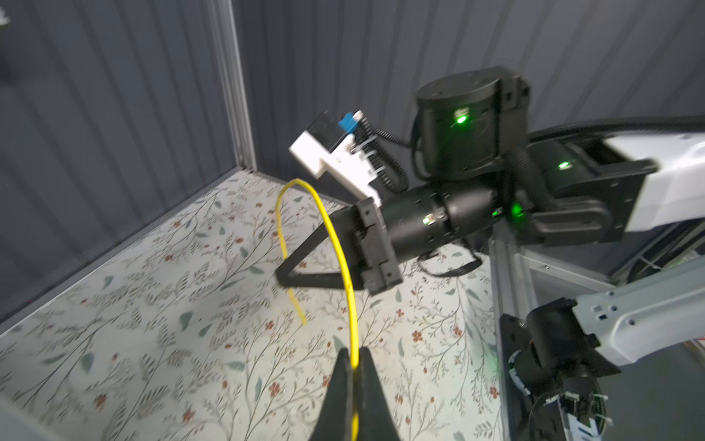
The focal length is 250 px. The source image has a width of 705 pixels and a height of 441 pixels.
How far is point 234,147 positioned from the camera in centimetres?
73.3

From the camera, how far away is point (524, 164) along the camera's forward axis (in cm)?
17.8

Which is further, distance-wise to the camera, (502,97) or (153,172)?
(153,172)

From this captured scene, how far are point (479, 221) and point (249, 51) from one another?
2.109 feet

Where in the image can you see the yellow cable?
(353, 336)

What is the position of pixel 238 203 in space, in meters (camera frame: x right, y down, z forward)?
(-0.286, -0.041, 0.617)

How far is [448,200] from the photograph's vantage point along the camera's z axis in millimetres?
203

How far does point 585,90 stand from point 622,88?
4.7 cm

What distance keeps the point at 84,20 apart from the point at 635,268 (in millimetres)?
1087

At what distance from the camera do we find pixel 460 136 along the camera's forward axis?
0.170 metres

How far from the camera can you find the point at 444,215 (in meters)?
0.204

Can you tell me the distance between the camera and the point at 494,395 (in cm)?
37.5

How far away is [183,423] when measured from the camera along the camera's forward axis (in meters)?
0.310

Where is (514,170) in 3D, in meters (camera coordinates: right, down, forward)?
(0.119, -0.034, 0.182)

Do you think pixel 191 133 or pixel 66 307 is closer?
pixel 66 307

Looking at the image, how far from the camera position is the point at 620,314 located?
27.1 cm

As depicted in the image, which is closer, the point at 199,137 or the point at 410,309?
the point at 410,309

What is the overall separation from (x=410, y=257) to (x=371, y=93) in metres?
0.437
